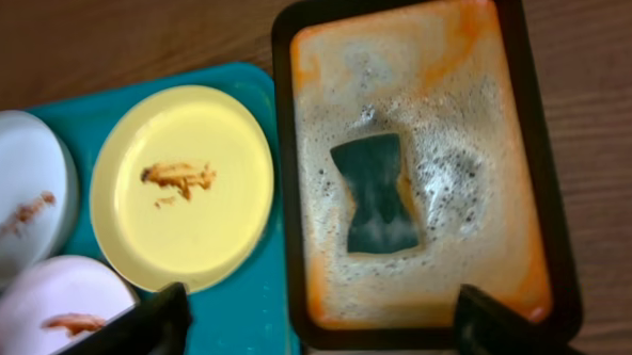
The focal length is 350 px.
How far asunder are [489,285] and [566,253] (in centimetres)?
5.3

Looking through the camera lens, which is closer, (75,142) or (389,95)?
(389,95)

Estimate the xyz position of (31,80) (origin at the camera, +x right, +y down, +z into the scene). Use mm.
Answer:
(-339, -116, 412)

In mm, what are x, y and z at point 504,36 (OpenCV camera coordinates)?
(147, -110, 265)

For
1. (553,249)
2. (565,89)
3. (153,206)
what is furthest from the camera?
(153,206)

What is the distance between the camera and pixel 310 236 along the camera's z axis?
0.28 metres

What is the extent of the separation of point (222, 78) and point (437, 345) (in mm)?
288

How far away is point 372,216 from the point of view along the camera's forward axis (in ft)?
0.82

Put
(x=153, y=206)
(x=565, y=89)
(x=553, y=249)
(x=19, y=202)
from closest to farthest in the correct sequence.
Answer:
(x=553, y=249) → (x=565, y=89) → (x=153, y=206) → (x=19, y=202)

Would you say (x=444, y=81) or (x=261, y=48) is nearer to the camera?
(x=444, y=81)

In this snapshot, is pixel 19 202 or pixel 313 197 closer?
pixel 313 197

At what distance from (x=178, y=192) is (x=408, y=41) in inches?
9.74

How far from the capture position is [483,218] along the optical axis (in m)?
0.25

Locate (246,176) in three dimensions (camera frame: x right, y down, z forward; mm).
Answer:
(-63, -1, 313)

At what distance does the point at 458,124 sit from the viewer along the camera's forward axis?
266 mm

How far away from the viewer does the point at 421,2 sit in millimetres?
287

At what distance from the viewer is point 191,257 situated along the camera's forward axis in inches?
12.45

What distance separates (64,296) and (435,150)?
37.5 cm

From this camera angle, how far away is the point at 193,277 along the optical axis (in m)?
0.31

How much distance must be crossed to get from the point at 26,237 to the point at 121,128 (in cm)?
16.4

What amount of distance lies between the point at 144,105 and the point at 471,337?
1.120ft

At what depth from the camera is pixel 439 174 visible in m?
0.26

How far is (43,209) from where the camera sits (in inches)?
14.49
